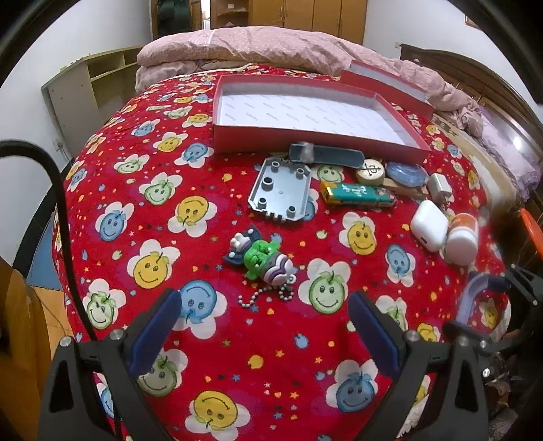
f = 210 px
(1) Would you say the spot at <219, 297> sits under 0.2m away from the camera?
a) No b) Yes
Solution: b)
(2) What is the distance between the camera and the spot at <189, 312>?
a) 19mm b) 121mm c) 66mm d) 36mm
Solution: b)
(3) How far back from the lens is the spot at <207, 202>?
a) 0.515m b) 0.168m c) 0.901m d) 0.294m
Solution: b)
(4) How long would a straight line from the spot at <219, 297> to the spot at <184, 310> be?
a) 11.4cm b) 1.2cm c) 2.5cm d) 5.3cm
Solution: c)
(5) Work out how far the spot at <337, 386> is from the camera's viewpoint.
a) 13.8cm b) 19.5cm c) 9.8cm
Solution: c)
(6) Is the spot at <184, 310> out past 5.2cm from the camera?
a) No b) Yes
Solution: b)
